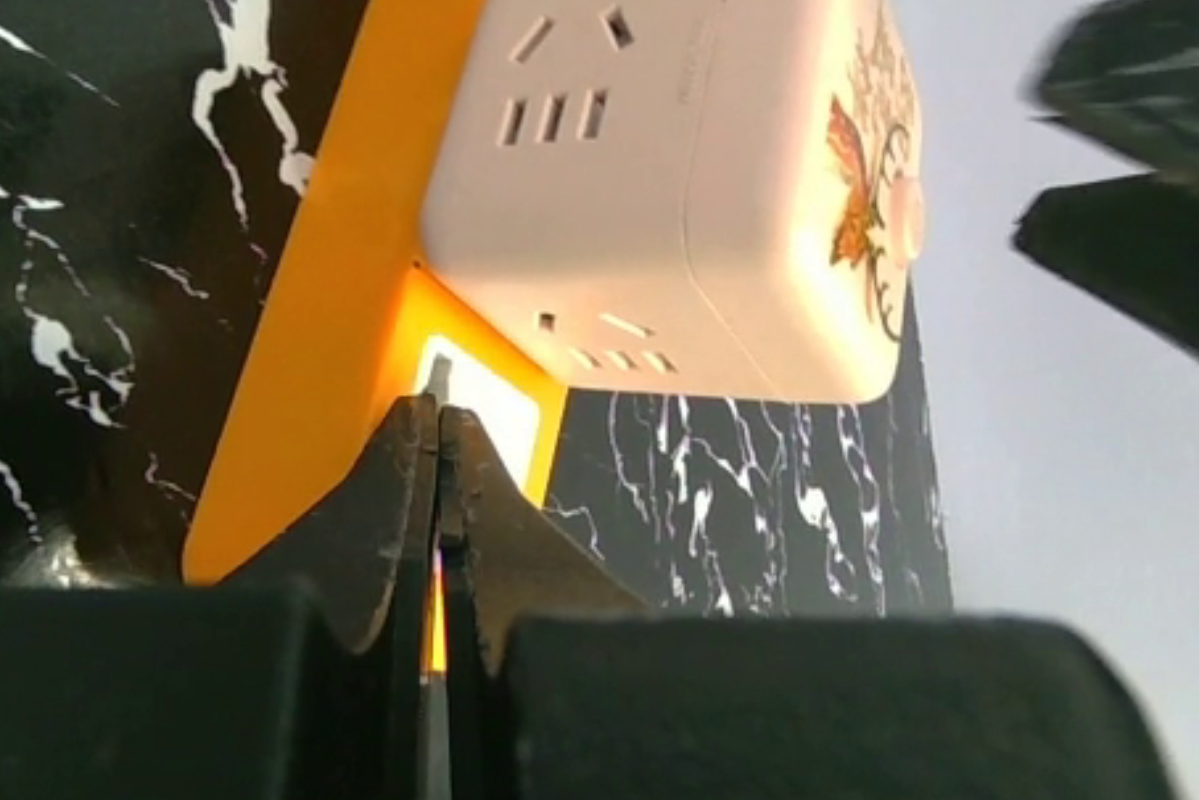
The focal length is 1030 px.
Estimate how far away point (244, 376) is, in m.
0.166
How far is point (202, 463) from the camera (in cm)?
16.2
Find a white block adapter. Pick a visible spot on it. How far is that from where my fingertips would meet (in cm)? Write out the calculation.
Where the fingertips would meet: pixel (439, 434), depth ≈ 14.9 cm
White block adapter: pixel (674, 199), depth ≈ 12.7 cm
Forward = object depth − fingertip depth = 12.7 − 14.9 = -2.2 cm
Right of the fingertips ≈ 2.9 cm
Down from the fingertips ≈ -3.2 cm
Straight-line distance = √(forward² + right² + down²) = √((-2.2)² + 2.9² + (-3.2)²) = 4.8 cm
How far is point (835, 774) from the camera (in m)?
0.032
